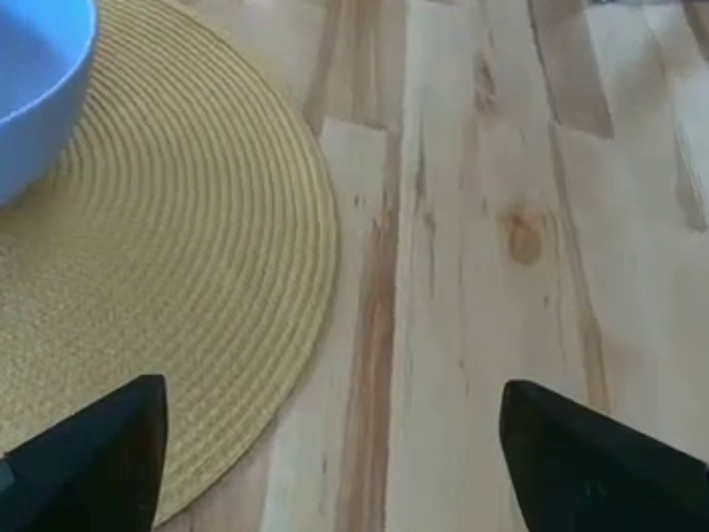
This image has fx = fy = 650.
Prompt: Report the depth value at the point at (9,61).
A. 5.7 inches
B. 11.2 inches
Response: B

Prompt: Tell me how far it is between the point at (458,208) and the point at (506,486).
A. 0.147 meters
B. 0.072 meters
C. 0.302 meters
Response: A

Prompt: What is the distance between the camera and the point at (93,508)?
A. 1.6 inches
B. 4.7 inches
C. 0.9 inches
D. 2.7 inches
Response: D

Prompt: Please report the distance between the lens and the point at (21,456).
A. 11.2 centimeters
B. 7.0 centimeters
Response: B

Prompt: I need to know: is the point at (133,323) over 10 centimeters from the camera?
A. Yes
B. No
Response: A

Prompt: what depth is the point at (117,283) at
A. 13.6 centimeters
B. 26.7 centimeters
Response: B

